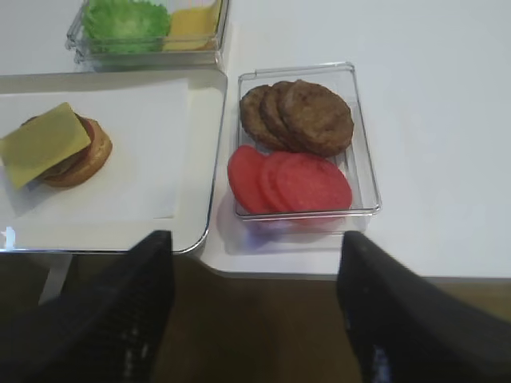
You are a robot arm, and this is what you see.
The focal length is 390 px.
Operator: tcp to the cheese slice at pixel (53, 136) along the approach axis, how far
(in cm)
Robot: The cheese slice at pixel (53, 136) is 32.4 centimetres ahead.
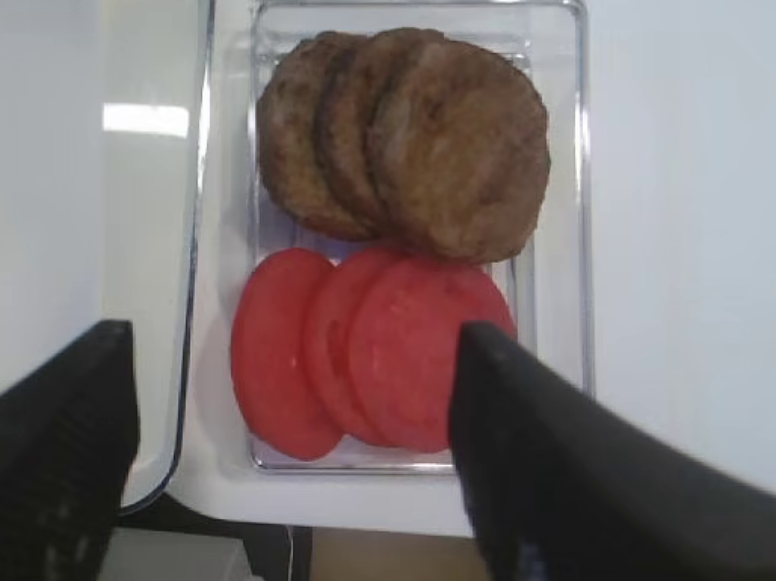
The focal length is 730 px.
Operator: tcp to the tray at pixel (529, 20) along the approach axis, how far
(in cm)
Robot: The tray at pixel (529, 20) is 23.8 centimetres ahead.
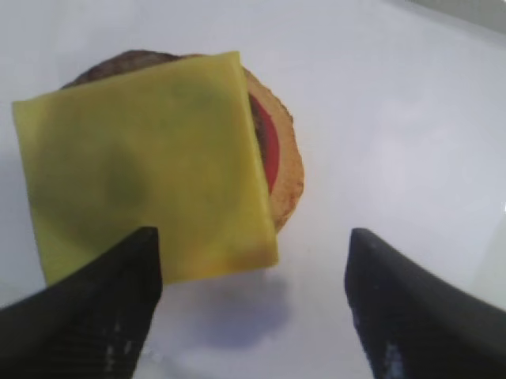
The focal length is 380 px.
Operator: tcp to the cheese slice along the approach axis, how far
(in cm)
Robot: The cheese slice is 3.7 centimetres ahead.
